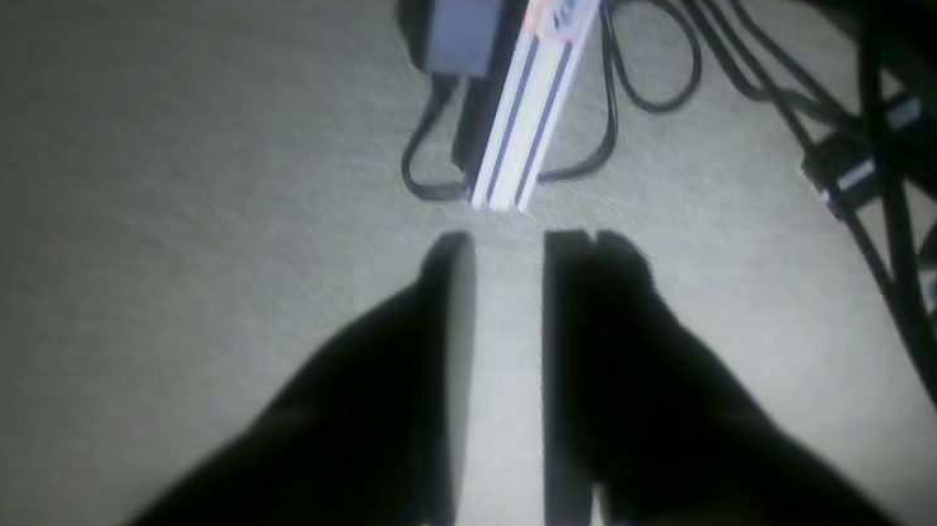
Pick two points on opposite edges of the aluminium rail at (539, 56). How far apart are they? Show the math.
Physical size ≈ 5.4 cm
Endpoints: (515, 48), (576, 68)
Apparent size = √((576 - 515)² + (68 - 48)²) = 64 px
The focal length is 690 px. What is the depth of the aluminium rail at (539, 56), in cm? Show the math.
Distance from the camera = focal length · physical size / apparent size = 690 · 5.4 / 64 = 58.2 cm
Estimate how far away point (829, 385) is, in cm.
108.0
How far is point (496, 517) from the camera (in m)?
1.244
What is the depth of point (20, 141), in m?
0.590
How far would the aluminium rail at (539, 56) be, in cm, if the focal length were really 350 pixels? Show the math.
Distance from the camera = focal length · physical size / apparent size = 350 · 5.4 / 64 = 29.5 cm
